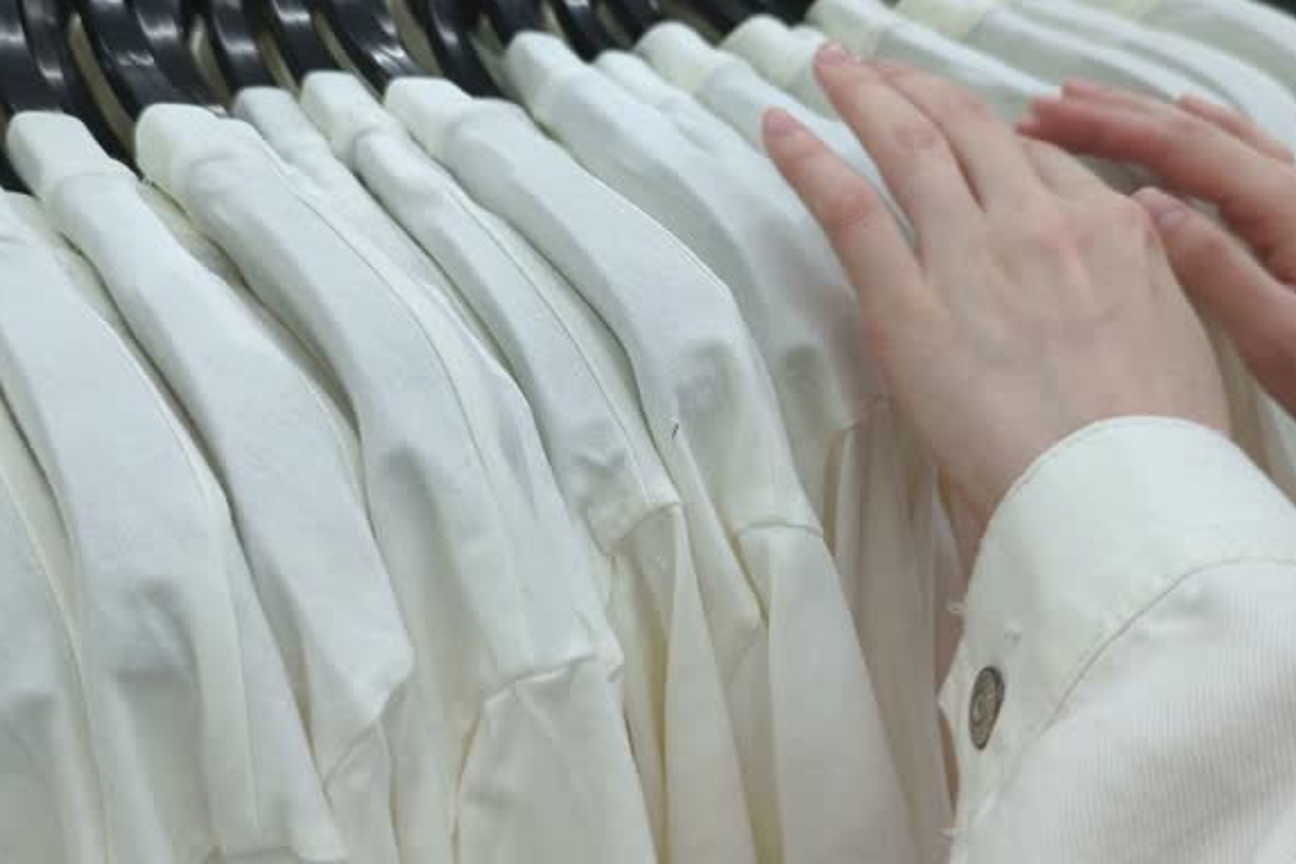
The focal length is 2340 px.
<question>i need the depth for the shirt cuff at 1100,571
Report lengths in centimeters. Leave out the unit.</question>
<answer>61.6</answer>
